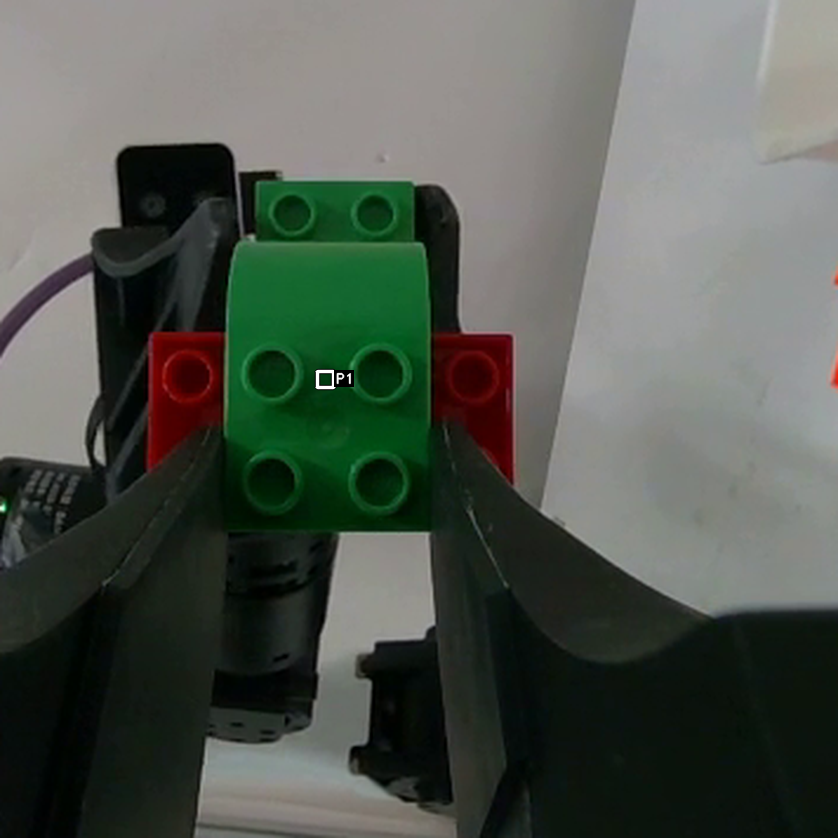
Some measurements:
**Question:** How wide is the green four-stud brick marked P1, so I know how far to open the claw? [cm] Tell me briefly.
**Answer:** Just about 3.1cm.

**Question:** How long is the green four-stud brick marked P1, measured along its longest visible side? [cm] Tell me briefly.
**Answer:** Estimated 4.5cm.

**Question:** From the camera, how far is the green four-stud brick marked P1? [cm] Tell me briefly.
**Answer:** Estimated at 14.0cm.

